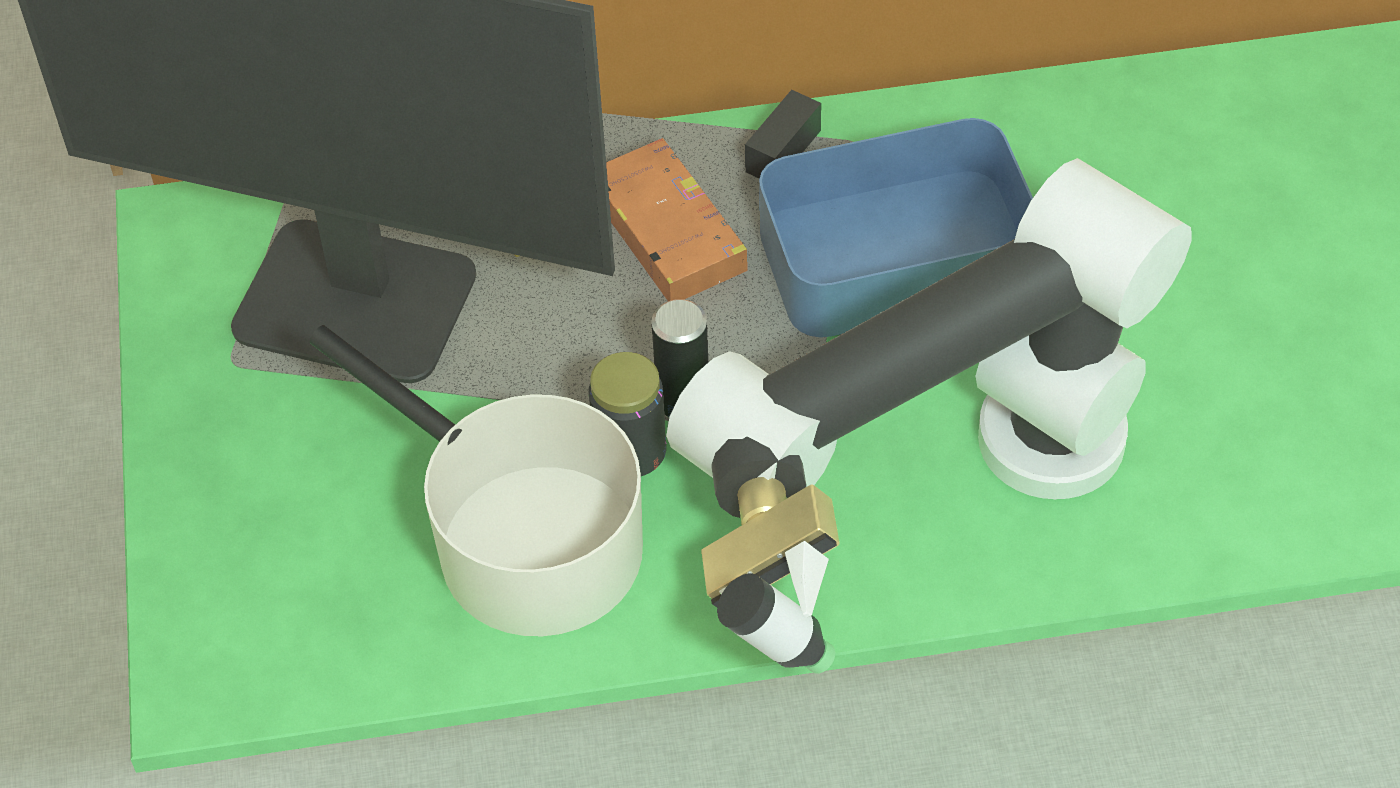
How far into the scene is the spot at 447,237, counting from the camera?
Approx. 2.54 m.
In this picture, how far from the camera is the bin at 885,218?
Approx. 2.73 m.
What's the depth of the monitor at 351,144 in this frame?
Approx. 2.47 m.
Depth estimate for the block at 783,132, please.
Approx. 2.75 m.
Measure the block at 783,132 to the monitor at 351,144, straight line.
Approx. 0.51 m.
